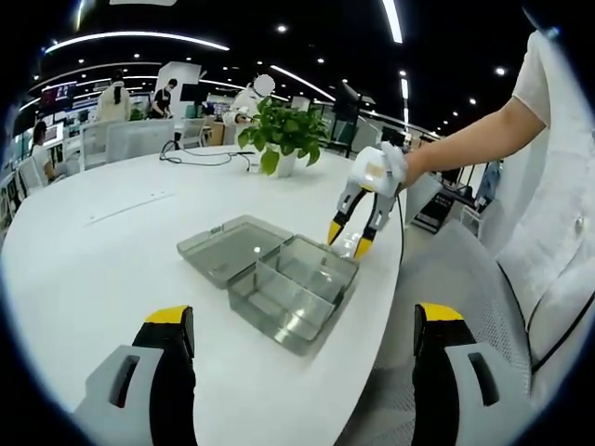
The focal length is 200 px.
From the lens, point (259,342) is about seven inches away.
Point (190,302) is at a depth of eight inches.
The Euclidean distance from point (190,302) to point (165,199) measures thirteen inches.
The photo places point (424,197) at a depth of forty-one inches.
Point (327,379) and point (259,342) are three inches apart.
